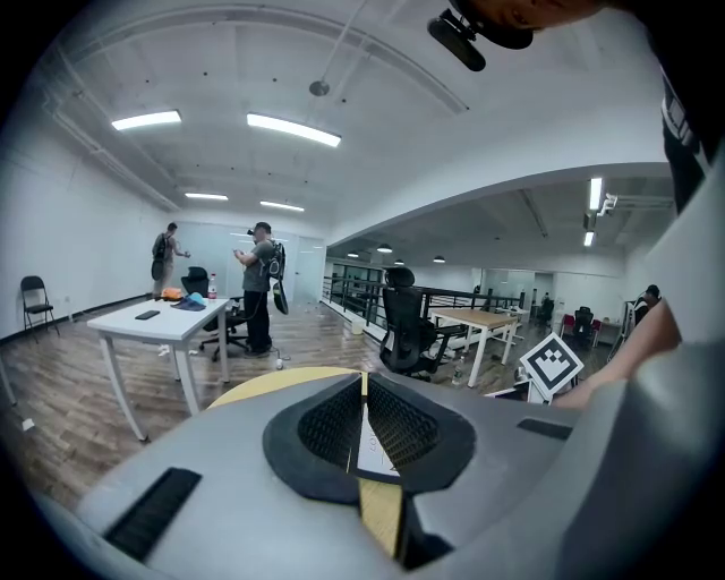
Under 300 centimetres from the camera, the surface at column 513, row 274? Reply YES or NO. NO
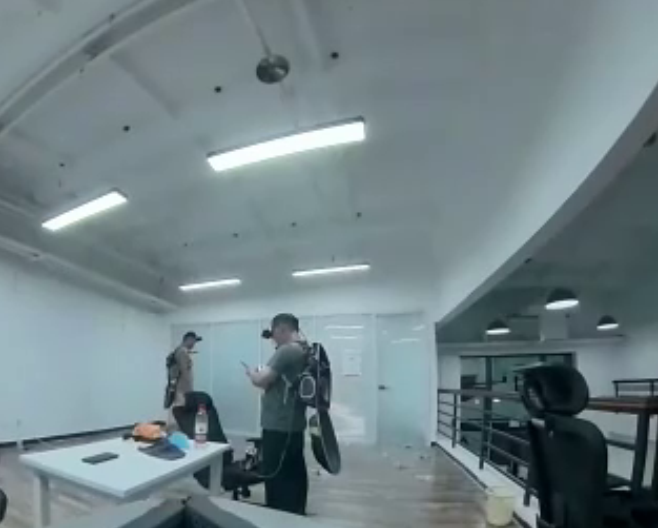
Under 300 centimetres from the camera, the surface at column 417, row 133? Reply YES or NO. NO
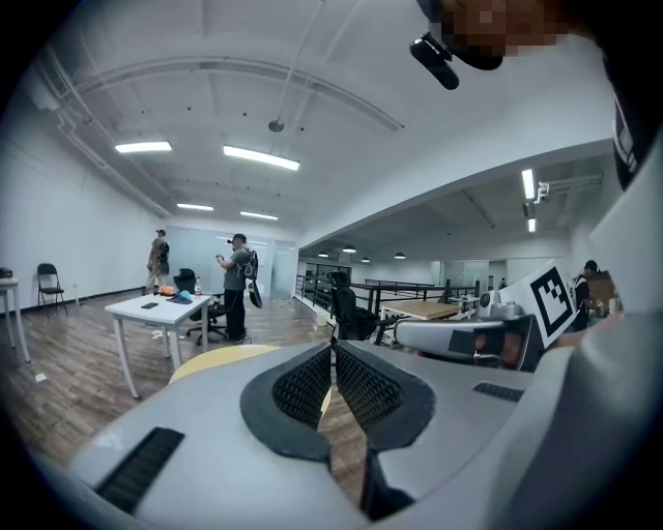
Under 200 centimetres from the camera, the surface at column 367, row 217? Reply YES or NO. NO
